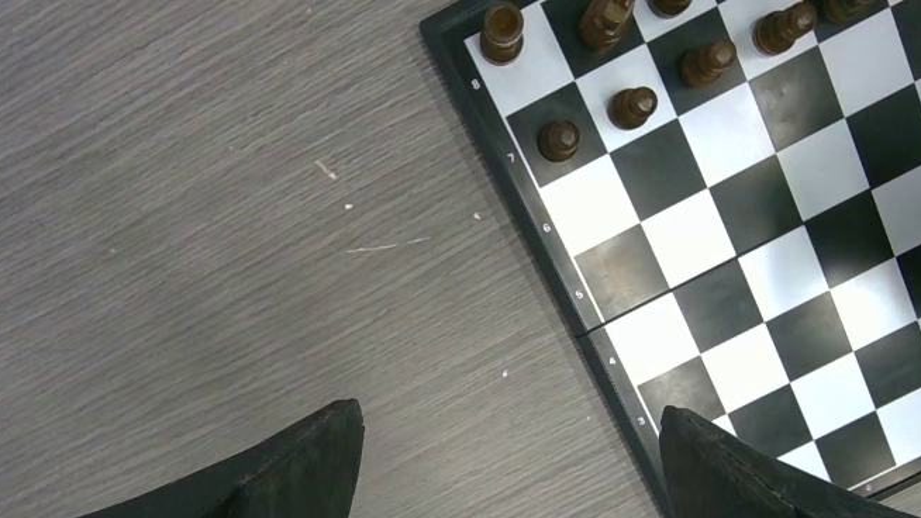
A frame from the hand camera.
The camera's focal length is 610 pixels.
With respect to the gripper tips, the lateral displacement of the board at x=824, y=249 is 0.14 m to the right.
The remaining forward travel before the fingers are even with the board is 0.12 m.
